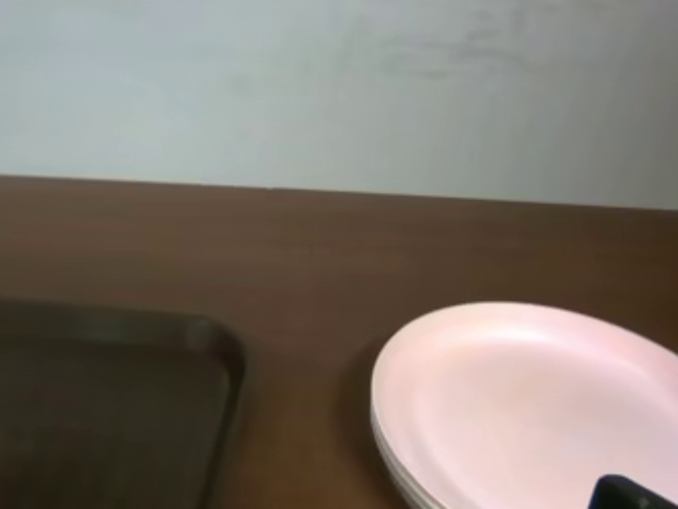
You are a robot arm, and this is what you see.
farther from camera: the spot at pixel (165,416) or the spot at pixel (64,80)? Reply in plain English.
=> It's the spot at pixel (64,80).
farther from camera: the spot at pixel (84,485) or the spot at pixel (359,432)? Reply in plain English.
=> It's the spot at pixel (359,432).
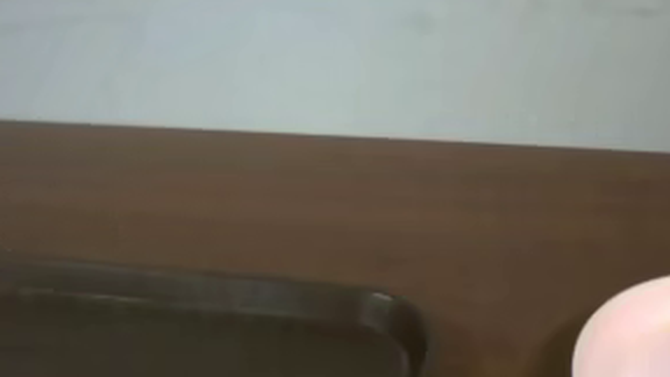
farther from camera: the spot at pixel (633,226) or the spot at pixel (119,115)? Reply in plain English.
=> It's the spot at pixel (119,115).
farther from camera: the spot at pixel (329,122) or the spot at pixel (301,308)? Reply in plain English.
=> It's the spot at pixel (329,122).
